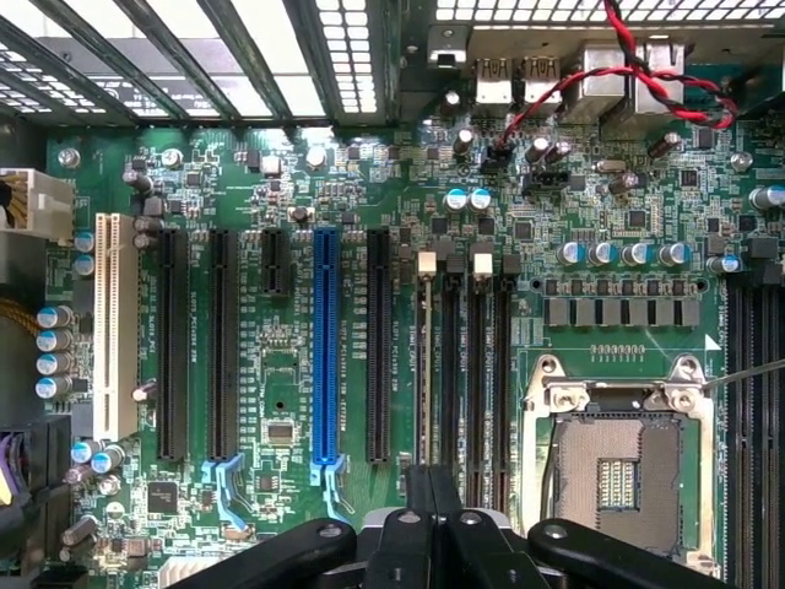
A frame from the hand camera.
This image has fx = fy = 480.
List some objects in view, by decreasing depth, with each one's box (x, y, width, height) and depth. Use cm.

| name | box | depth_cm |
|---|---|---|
| silver cylindrical capacitor | [61, 515, 37, 31] | 18.9 |
| black memory slot | [156, 229, 34, 232] | 18.7 |
| silver cylindrical capacitor | [37, 306, 38, 23] | 18.6 |
| blue expansion slot | [312, 227, 28, 241] | 18.6 |
| silver cylindrical capacitor | [443, 189, 26, 25] | 18.6 |
| black expansion slot | [367, 228, 25, 235] | 18.6 |
| silver cylindrical capacitor | [556, 242, 25, 23] | 18.6 |
| silver cylindrical capacitor | [586, 242, 29, 23] | 18.5 |
| silver cylindrical capacitor | [657, 242, 34, 24] | 18.5 |
| silver cylindrical capacitor | [749, 185, 36, 25] | 18.5 |
| silver cylindrical capacitor | [36, 375, 36, 25] | 18.5 |
| black expansion slot | [207, 229, 32, 232] | 18.4 |
| silver cylindrical capacitor | [543, 141, 29, 23] | 18.2 |
| silver cylindrical capacitor | [648, 131, 33, 29] | 18.1 |
| white PCI slot | [93, 214, 46, 228] | 17.9 |
| white plastic connector | [0, 168, 75, 76] | 17.7 |
| thin metal rod | [114, 0, 128, 120] | 16.9 |
| thin metal rod | [0, 17, 139, 106] | 16.4 |
| thin metal rod | [29, 0, 161, 119] | 12.6 |
| thin metal rod | [196, 0, 96, 120] | 12.6 |

